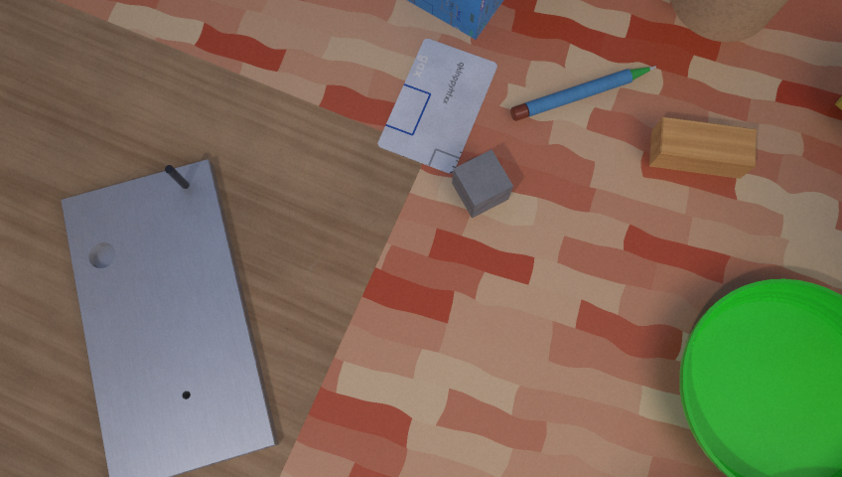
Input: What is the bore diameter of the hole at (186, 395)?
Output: around 0.005 m
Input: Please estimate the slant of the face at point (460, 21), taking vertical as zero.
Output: around 0°
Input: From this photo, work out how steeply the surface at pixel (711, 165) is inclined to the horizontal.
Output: around 89°
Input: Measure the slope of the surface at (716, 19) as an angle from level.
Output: around 89°
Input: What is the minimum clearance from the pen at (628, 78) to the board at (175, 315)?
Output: around 0.198 m
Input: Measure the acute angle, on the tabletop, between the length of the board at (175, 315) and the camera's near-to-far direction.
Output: around 15°
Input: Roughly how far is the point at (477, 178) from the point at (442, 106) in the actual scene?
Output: around 0.068 m
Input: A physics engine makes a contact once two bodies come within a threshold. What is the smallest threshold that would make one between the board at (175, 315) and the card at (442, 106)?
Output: around 0.108 m
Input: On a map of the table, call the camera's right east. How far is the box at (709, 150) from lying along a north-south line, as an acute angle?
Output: around 80°
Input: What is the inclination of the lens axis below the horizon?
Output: around 75°
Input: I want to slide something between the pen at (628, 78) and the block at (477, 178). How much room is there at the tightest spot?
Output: around 0.035 m
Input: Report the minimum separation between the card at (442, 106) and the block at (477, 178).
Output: around 0.006 m
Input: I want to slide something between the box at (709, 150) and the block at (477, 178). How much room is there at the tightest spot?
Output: around 0.095 m
